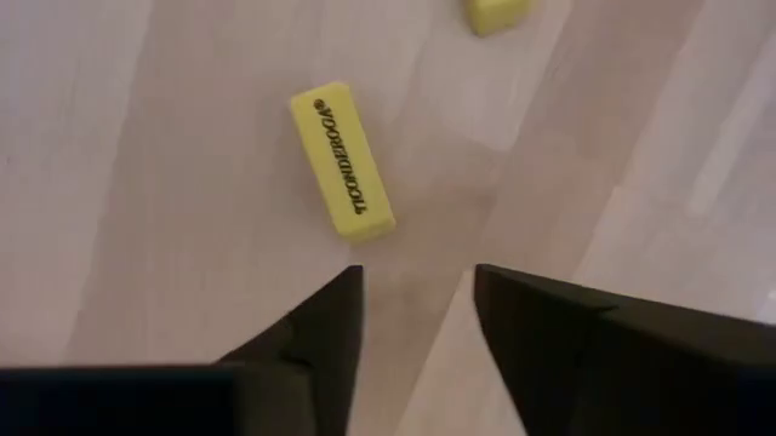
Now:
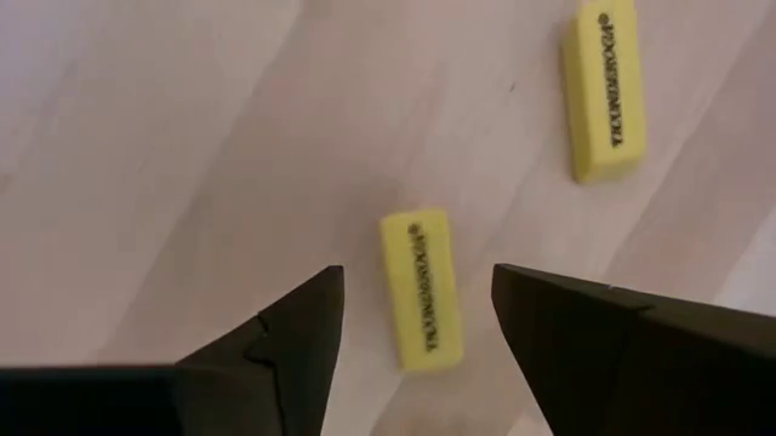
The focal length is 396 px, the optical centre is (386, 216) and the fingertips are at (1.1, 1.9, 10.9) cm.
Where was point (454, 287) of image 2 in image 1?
[369, 153]
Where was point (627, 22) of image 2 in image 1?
out of view
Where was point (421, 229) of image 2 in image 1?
[326, 104]
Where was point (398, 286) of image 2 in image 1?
[315, 160]
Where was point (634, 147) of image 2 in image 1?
out of view
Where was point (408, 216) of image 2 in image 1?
[313, 93]
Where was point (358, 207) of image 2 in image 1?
[270, 96]
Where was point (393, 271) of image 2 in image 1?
[308, 148]
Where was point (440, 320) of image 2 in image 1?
[363, 184]
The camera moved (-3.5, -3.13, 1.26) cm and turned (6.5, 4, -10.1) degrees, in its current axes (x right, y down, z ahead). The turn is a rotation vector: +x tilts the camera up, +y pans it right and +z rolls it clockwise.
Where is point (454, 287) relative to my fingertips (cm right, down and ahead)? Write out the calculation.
Match in image 1: (369, 153)
Lens distortion: small
Corrected for the turn = (369, 153) rotated by (-6.5, -4, 10.1) degrees = (349, 194)
Parallax in x = 349 - 454 = -105 px
Pixels from centre = 349 - 386 = -37 px
Depth = (focal length * move right - pixels from centre * move ahead) / parallax = (396 * (-3.5) - (-37) * 1.26) / (-105) = (-1386 - (-46.62)) / (-105) = -1339.38 / (-105) = 12.8 cm
Right of the camera = (x - centre x) * depth / focal length = (454 - 386) * 12.8 / 396 = 2.2 cm
Down from the camera = (y - centre y) * depth / focal length = (287 - 216) * 12.8 / 396 = 2.3 cm
From the fingertips = (right, down, depth) - fingertips = (2.2, 2.3, 12.8) - (1.1, 1.9, 10.9) = (1.1, 0.4, 1.9) cm
Between the fingers? no
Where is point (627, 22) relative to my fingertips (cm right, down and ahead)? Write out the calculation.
Match in image 1: out of view, so can't triangulate
Depth: about 12.7 cm
Right of the camera = (x - centre x) * depth / focal length = (627 - 386) * 12.7 / 396 = 7.7 cm
Down from the camera = (y - centre y) * depth / focal length = (22 - 216) * 12.7 / 396 = -6.2 cm
From the fingertips = (right, down, depth) - fingertips = (7.7, -6.2, 12.7) - (1.1, 1.9, 10.9) = (6.6, -8.1, 1.8) cm
Between the fingers? no
